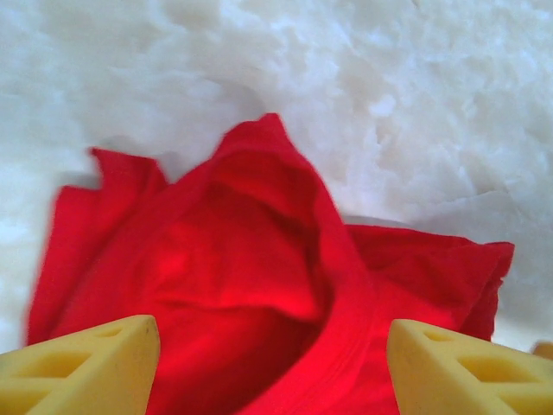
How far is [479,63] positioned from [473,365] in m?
0.30

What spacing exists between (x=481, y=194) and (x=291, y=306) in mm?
197

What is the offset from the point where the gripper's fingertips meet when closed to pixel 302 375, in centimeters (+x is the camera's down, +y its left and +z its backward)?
(4.4, -1.4, -6.6)

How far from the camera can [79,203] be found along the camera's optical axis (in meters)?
0.19

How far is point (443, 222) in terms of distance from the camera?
26.0 cm

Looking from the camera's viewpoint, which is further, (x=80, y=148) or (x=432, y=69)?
(x=432, y=69)

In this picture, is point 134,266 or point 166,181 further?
point 166,181

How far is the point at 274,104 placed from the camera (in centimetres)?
23.8

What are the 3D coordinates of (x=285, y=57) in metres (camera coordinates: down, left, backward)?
(-0.110, -0.011, -0.245)

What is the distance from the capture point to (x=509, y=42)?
0.30 meters

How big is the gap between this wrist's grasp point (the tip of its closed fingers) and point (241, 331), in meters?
0.10

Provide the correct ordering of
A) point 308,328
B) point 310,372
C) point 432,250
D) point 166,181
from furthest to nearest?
point 432,250 → point 166,181 → point 308,328 → point 310,372

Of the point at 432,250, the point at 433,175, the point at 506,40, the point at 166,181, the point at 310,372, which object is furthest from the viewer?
the point at 506,40

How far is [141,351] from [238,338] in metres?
0.11

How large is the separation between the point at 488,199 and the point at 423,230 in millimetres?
69

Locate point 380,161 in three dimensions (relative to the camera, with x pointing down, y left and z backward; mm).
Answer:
(-37, -82, -253)

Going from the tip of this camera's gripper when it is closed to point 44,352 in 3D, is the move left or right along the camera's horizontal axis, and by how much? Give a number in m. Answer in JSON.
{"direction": "left", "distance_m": 0.049}

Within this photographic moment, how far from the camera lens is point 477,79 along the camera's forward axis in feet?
0.94

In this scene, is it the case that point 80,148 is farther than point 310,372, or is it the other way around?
point 80,148

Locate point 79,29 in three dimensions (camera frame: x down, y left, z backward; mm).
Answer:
(-114, 121, -213)

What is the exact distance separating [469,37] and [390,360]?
306mm

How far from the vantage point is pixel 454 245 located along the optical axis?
0.805ft

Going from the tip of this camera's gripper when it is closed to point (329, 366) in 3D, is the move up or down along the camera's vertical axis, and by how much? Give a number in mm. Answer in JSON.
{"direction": "down", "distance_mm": 41}

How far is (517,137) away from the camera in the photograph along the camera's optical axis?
0.946 feet

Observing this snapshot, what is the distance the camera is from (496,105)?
0.943 feet

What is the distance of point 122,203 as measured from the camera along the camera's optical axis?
0.19 m

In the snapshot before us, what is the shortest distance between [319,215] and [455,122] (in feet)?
0.56
